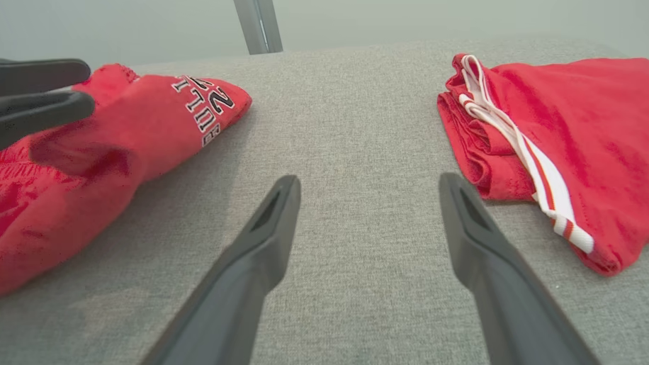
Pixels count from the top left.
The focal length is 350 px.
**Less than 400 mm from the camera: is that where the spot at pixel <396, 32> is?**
No.

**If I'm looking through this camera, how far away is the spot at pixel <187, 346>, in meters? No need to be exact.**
0.06 m.

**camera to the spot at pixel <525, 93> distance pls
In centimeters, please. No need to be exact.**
24 cm.

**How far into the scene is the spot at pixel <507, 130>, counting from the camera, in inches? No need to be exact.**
9 in.

